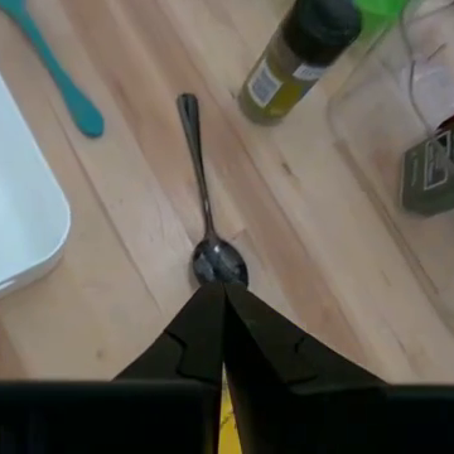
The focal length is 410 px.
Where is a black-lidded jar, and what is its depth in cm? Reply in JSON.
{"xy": [320, 24], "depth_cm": 24.3}
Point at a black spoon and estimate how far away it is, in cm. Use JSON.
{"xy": [217, 260], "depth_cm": 28.5}
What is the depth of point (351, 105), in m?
0.364
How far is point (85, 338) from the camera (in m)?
0.272
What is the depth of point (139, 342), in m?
0.279
